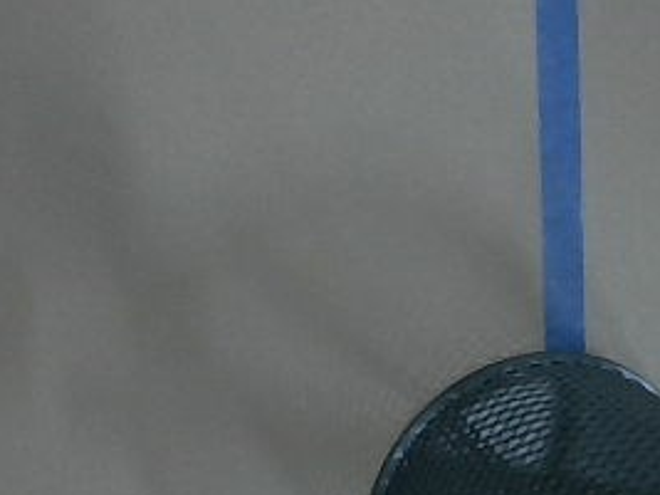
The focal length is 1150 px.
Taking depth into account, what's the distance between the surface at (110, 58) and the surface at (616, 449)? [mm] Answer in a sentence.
Measured in 3D, the distance from the surface at (110, 58) to the surface at (616, 449) is 123 millimeters.
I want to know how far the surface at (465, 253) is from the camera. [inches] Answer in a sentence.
Along the camera's viewing axis, the surface at (465, 253) is 9.9 inches out.
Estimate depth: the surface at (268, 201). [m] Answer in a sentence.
The z-distance from the camera to the surface at (268, 201) is 0.239 meters.
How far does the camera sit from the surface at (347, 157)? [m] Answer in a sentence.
Looking through the camera, the surface at (347, 157) is about 0.241 meters away.
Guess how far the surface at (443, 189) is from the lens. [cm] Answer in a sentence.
The z-distance from the camera to the surface at (443, 189) is 24.7 centimeters.
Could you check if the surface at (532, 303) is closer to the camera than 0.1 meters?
No
